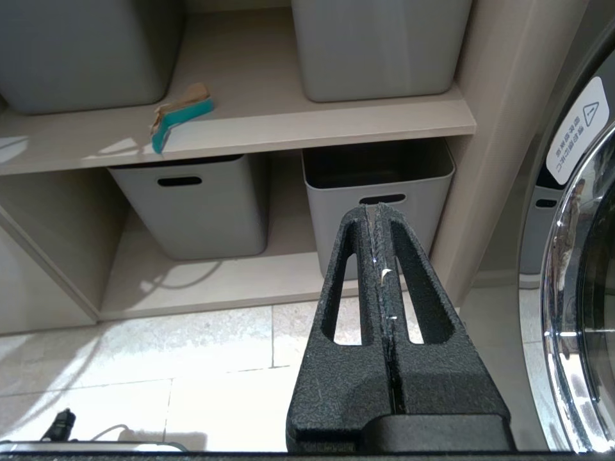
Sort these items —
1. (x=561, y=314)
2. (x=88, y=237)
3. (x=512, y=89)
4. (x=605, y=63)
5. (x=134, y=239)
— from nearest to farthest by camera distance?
1. (x=605, y=63)
2. (x=561, y=314)
3. (x=512, y=89)
4. (x=88, y=237)
5. (x=134, y=239)

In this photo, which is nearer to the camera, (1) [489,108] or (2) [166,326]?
(1) [489,108]

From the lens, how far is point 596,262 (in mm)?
352

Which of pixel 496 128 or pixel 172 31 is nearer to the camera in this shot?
pixel 496 128

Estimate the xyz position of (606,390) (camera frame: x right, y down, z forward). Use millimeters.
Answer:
(281, 150, 360)

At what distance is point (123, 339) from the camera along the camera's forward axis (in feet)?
2.944

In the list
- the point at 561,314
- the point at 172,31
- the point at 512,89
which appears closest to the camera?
the point at 561,314

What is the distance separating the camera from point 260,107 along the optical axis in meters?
0.635

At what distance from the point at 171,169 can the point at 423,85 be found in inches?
17.51

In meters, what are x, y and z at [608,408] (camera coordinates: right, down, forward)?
(0.282, 0.166, 0.358)

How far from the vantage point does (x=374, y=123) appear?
591 millimetres

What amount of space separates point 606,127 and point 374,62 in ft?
1.117

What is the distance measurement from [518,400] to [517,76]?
1.280 feet

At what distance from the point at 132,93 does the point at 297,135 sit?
265 millimetres

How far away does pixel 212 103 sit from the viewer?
652mm

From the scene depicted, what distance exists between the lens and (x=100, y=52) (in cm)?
58.3

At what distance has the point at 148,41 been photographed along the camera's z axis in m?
0.609

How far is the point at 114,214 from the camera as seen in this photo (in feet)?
3.250

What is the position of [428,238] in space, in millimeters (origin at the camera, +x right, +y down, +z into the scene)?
(238, 15, 784)

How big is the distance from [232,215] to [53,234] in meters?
0.316

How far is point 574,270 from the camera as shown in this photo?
1.235ft

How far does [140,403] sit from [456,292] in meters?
0.655

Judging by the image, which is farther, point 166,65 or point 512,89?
point 166,65
